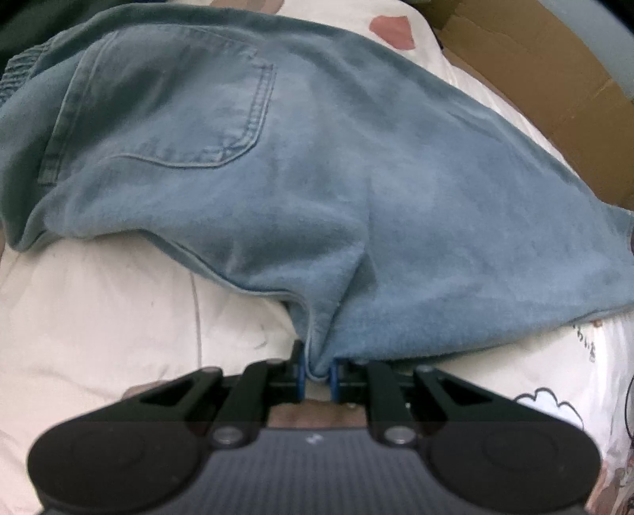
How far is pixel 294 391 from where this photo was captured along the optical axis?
93 mm

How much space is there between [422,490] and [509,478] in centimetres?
1.8

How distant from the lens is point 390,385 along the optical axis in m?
0.082

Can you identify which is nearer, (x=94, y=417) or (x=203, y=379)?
(x=94, y=417)

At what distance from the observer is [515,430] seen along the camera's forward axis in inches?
1.93

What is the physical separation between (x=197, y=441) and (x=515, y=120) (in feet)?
1.687

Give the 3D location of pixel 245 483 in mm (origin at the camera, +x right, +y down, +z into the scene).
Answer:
(-12, 39, 42)

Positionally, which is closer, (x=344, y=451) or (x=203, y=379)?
(x=344, y=451)

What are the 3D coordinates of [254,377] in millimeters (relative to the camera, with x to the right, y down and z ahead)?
(-18, 34, 87)

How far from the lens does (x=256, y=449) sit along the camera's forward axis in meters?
0.052

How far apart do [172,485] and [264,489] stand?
0.017 m

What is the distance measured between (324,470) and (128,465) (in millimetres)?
40

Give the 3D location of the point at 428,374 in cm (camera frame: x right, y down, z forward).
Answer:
(3.8, 3.5, 8.6)

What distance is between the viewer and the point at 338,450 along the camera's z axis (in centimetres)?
5.2

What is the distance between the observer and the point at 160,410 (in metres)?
0.062

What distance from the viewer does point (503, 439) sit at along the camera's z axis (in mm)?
47

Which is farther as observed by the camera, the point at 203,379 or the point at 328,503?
the point at 203,379

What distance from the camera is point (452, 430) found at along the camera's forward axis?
54mm

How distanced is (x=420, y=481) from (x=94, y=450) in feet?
0.221

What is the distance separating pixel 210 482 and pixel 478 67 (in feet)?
2.335

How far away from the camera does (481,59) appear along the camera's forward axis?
41.3 cm
